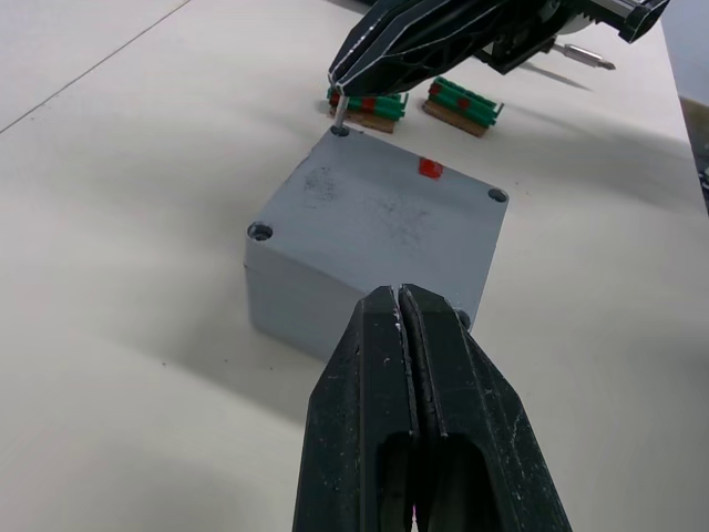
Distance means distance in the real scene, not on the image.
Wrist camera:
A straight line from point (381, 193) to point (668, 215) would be 0.23 meters long.
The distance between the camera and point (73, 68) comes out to 0.27 meters.
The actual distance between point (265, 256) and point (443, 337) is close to 0.08 meters.
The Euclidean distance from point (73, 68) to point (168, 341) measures 0.20 meters.
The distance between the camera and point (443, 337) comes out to 0.07 meters.
